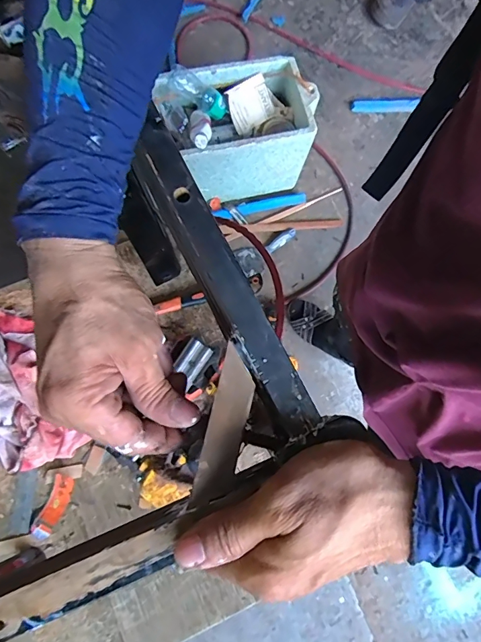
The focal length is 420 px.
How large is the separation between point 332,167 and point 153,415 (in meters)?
1.276

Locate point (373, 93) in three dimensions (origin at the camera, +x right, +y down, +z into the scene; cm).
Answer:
(45.0, -76.1, 141.8)

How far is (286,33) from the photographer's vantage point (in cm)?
145.5

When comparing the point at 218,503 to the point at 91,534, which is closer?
the point at 218,503

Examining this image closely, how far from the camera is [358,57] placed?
4.702 feet

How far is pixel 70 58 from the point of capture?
0.217 m

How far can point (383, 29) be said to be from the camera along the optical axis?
57.52 inches

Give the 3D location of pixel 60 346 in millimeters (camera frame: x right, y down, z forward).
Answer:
(-94, 14, 221)

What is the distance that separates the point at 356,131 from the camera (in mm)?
1373

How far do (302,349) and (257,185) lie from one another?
50.6 centimetres

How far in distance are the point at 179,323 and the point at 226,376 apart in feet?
1.506

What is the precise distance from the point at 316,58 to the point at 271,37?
17.3cm

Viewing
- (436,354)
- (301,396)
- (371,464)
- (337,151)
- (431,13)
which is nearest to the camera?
(371,464)

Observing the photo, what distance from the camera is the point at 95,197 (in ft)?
0.777

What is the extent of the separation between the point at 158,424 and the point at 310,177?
1.235 metres

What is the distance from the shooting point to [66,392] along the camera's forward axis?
21.7cm

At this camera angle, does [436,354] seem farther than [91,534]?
No

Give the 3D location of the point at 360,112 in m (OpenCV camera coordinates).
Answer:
(0.396, -0.683, 1.388)

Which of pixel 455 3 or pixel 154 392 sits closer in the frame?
pixel 154 392

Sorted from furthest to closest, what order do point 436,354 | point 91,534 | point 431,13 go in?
point 431,13 > point 91,534 > point 436,354

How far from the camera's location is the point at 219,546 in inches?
8.38

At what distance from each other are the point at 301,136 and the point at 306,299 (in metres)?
0.448

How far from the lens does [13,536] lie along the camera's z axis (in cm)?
61.3
